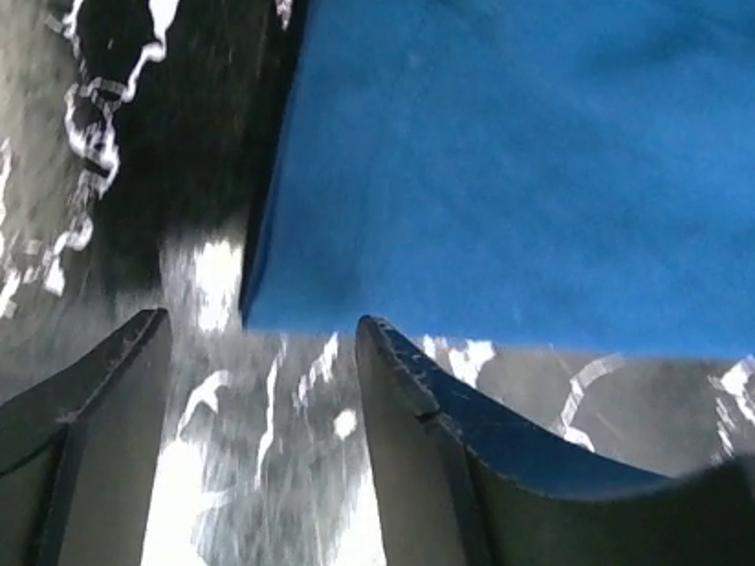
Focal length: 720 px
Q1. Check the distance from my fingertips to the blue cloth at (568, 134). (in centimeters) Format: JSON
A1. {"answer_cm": 8.0}

